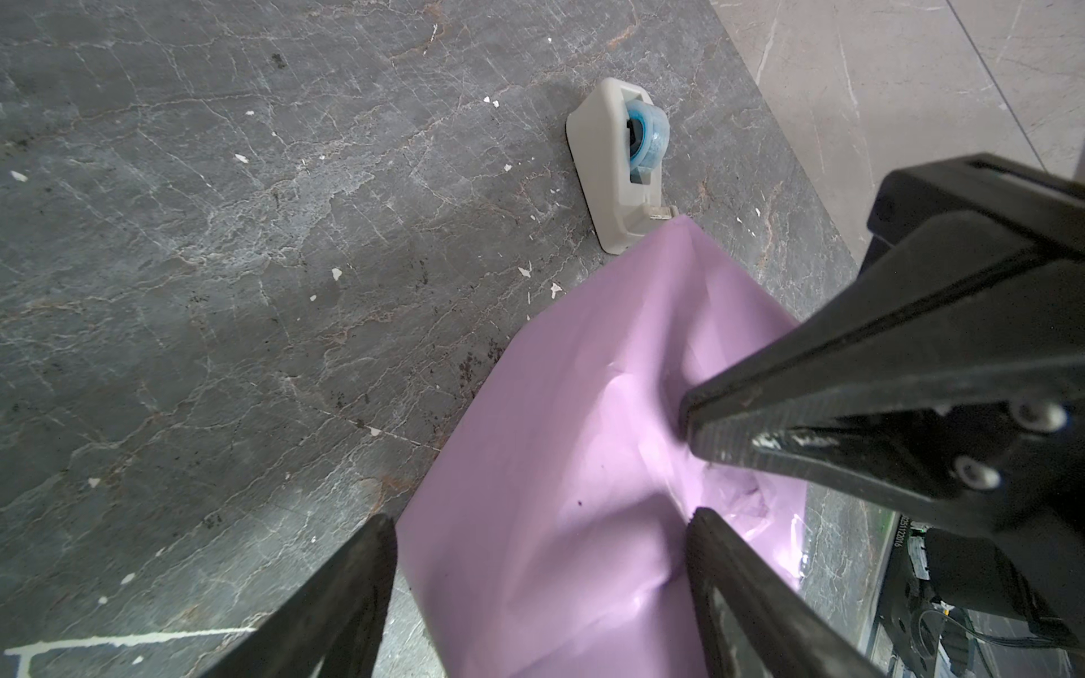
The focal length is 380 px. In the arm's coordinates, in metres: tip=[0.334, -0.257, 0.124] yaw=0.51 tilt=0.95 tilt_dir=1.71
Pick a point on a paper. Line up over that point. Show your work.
Paper: at (586, 411)
Where the gripper would land: (538, 540)
Error right in the picture ≈ 0.006 m
Error up in the picture ≈ 0.027 m
Picture right, in the arm's axes = (cos(yaw), sin(yaw)) = (cos(0.51), sin(0.51)) = (0.873, 0.488)
Picture up, in the arm's axes = (-sin(yaw), cos(yaw)) = (-0.488, 0.873)
Move = error right · picture right + error up · picture up = 0.006 · (0.873, 0.488) + 0.027 · (-0.488, 0.873) = (-0.008, 0.026) m
New position = tip + move = (0.334, -0.257) + (-0.008, 0.026) = (0.326, -0.231) m
Length of the move = √((-0.008)² + 0.026²) = 0.027 m
Lined up before moving (within 0.02 m)? 0.027 ≥ 0.02, so no
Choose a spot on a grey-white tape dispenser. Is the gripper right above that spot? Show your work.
Grey-white tape dispenser: at (623, 164)
Where the gripper would land: (538, 540)
Error right in the picture ≈ 0.105 m
Error up in the picture ≈ 0.216 m
Picture right, in the arm's axes = (cos(yaw), sin(yaw)) = (cos(0.51), sin(0.51)) = (0.873, 0.488)
Picture up, in the arm's axes = (-sin(yaw), cos(yaw)) = (-0.488, 0.873)
Move = error right · picture right + error up · picture up = 0.105 · (0.873, 0.488) + 0.216 · (-0.488, 0.873) = (-0.014, 0.240) m
New position = tip + move = (0.334, -0.257) + (-0.014, 0.240) = (0.320, -0.017) m
Length of the move = √((-0.014)² + 0.240²) = 0.240 m
Lined up (within 0.02 m)? 0.240 ≥ 0.02, so no
